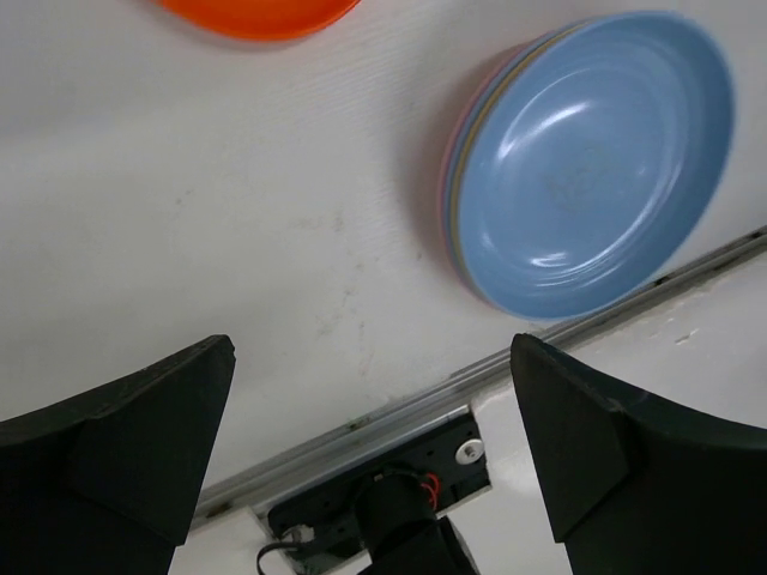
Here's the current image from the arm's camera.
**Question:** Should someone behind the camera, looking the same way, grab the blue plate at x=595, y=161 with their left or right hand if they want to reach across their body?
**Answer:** left

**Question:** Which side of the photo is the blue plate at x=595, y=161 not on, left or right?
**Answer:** left

